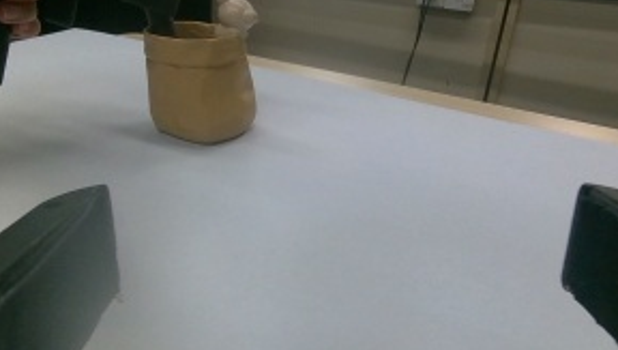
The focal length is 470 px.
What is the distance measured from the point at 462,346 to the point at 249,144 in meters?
0.215

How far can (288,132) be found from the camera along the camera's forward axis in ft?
1.250

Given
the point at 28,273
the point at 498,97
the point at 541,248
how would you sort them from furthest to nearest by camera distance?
the point at 498,97, the point at 541,248, the point at 28,273

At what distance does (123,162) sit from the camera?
0.327 m

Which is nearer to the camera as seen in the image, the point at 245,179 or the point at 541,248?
the point at 541,248

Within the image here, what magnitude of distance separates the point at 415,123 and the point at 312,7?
4.270 feet

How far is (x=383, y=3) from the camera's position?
1.483m

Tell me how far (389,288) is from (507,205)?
117mm

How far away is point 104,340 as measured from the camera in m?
0.193

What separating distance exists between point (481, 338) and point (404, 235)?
7.5 cm

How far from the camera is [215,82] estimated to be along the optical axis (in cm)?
33.5

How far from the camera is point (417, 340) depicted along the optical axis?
0.201 meters

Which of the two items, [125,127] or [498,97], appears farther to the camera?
[498,97]

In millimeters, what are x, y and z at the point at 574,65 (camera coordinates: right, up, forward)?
(767, 318, 1358)

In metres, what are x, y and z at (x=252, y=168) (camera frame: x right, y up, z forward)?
(-0.040, 0.005, 0.326)

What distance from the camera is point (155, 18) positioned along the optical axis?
33.9cm

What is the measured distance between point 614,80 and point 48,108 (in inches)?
56.93

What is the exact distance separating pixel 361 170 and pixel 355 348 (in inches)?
6.06

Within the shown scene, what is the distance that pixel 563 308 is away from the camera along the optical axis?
0.730 feet

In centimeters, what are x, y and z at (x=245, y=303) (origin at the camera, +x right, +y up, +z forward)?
(-2.9, -5.9, 21.5)

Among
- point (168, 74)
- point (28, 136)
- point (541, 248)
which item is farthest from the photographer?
point (28, 136)

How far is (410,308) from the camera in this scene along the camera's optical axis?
0.218 m

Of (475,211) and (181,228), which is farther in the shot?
(475,211)
